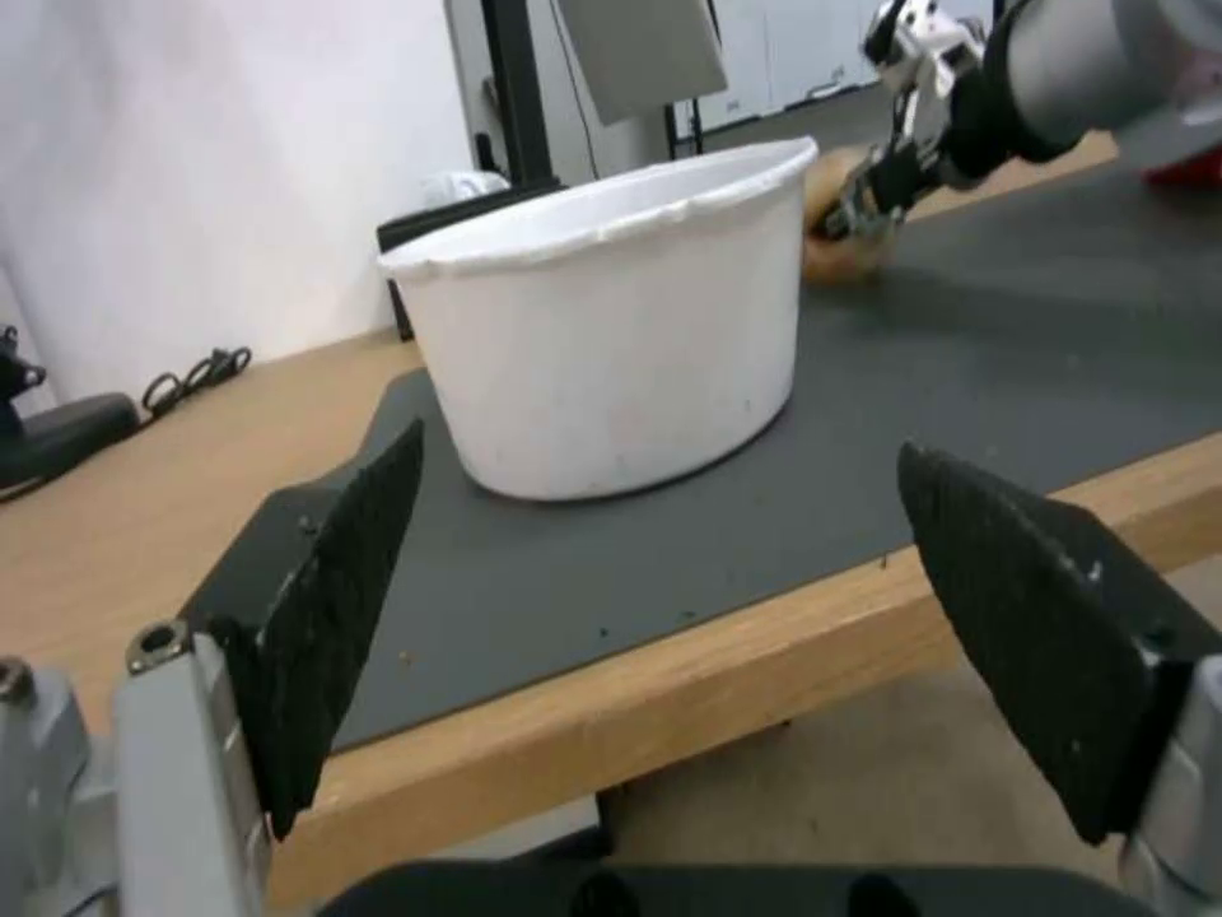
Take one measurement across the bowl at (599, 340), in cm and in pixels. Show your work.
True size ≈ 17.7 cm
Edge pixels: (435, 390), (800, 280)
Size in pixels = √((800 − 435)² + (390 − 280)²) = 381 px
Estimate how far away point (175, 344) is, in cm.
74.5
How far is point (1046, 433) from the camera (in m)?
0.25
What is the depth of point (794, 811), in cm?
108.9
